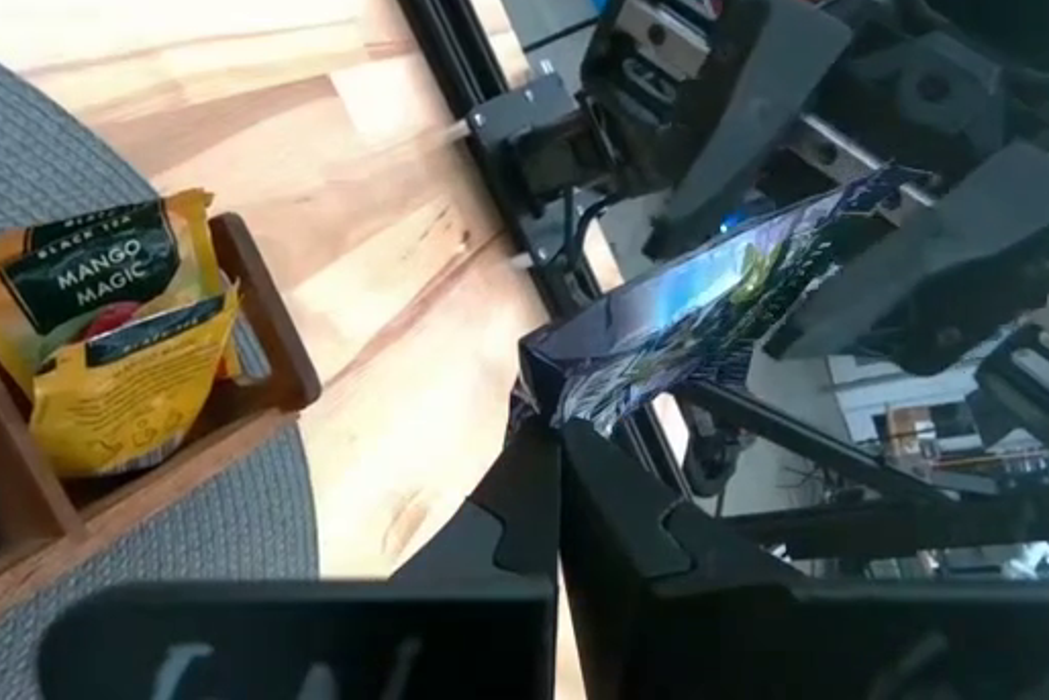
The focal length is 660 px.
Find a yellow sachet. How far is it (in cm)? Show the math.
Location: (121, 384)
Edge pixels: (31, 431), (214, 369)
Size in pixels = √((214 − 31)² + (431 − 369)²) = 193 px
Physical size ≈ 5.3 cm
Distance from the camera = focal length × physical size ÷ size in pixels = 660 × 5.3 ÷ 193 = 18.1 cm
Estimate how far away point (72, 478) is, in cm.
18.7
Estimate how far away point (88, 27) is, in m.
0.26
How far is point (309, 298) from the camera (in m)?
0.32
